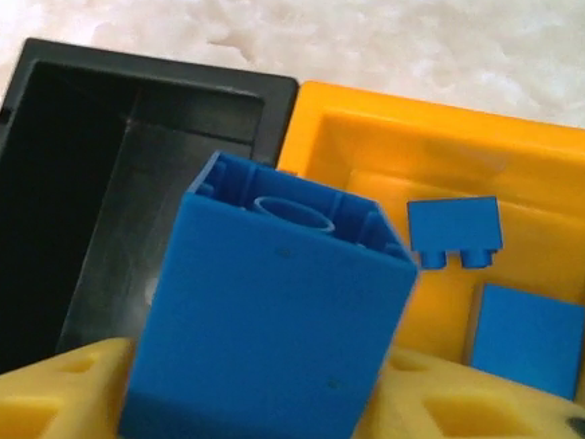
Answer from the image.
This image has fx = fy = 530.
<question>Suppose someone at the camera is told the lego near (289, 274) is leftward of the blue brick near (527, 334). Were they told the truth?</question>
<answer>yes</answer>
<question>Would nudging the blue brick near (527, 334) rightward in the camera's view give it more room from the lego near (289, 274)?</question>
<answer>yes</answer>
